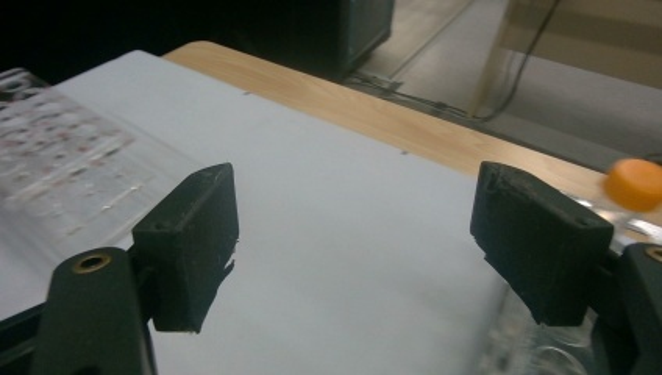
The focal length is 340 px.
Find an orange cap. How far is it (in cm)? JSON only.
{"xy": [636, 183], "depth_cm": 13.1}
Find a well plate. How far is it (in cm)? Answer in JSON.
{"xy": [63, 164], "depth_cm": 21.5}
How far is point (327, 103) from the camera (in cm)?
42.5
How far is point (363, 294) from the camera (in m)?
0.23
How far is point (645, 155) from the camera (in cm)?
140.5
